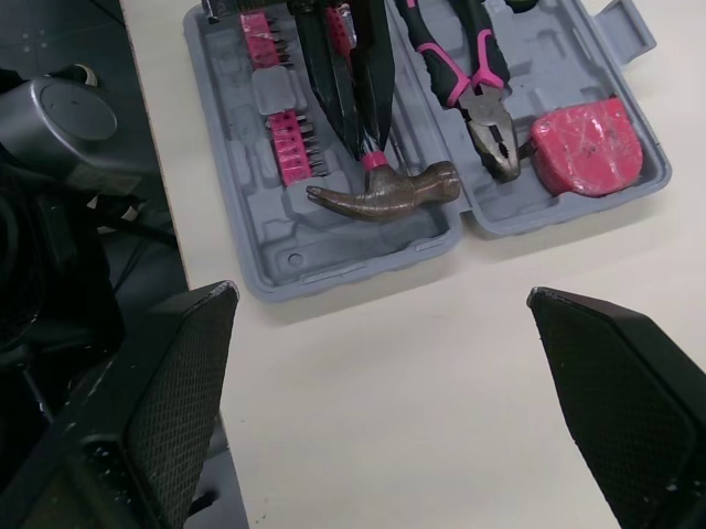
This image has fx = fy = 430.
The straight-line distance between the point at (163, 418) and the pink tape measure at pixel (584, 143) is 26 centimetres.
Comparing the point at (163, 418) and the pink tape measure at pixel (584, 143), the more distant object is the pink tape measure at pixel (584, 143).
Out of the point at (271, 395) and the point at (556, 42), the one further from the camera is the point at (556, 42).
The photo places the pliers at pixel (484, 105) at a depth of 25 centimetres.
The point at (204, 316) and the point at (441, 401) differ in depth, and the closer of them is the point at (204, 316).
Relative to the camera, the point at (252, 194) sits at a depth of 24 centimetres.
The distance between the lens and the point at (314, 305) is 23 centimetres.
The vector from the point at (441, 401) to the pliers at pixel (484, 105) has a length of 17 centimetres.
